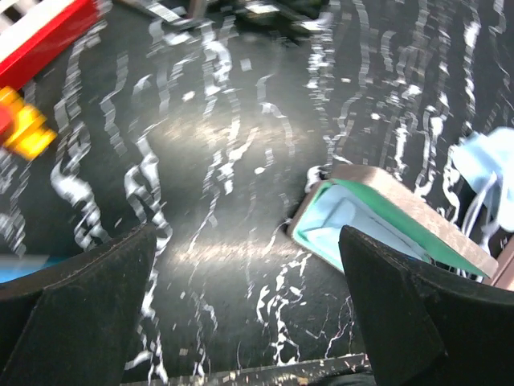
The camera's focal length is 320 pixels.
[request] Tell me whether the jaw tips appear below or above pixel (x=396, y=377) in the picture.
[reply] Above.
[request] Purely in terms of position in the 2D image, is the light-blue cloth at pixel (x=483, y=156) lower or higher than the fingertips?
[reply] Higher.
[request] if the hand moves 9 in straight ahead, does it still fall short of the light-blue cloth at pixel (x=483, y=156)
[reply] No.
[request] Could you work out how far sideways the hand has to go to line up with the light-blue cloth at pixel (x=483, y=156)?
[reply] Right by 265 mm.
